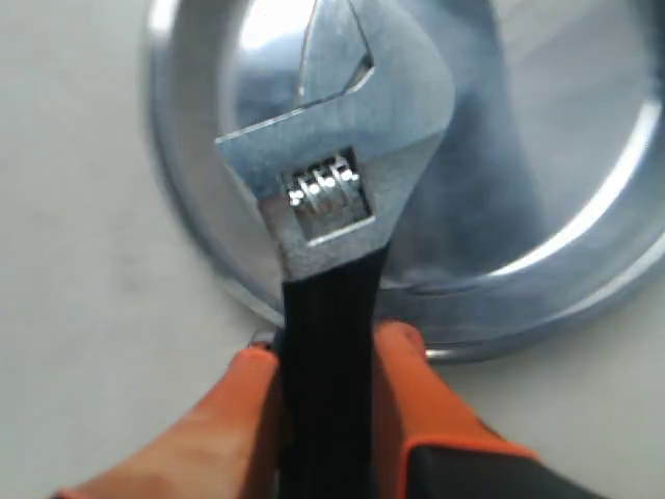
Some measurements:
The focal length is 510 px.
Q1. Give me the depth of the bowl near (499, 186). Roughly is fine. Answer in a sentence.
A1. From the viewpoint of this photo, the bowl near (499, 186) is 21 cm away.

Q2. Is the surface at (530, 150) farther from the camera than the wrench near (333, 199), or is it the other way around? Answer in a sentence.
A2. For the surface at (530, 150) versus the wrench near (333, 199), the deeper object is the surface at (530, 150).

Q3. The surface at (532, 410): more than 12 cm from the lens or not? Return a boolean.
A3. True

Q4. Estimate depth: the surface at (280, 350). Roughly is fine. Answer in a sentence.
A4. The camera sees the surface at (280, 350) at a depth of 11 cm.

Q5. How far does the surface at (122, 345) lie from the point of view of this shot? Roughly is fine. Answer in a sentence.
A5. The camera sees the surface at (122, 345) at a depth of 22 cm.

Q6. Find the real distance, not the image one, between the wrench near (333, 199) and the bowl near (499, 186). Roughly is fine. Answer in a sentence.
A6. distance from the wrench near (333, 199) to the bowl near (499, 186) is roughly 13 cm

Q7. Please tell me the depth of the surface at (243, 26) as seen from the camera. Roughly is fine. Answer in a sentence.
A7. Along the camera's viewing axis, the surface at (243, 26) is 21 cm out.

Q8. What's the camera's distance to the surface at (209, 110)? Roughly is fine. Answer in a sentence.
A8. The distance from the camera to the surface at (209, 110) is 21 cm.

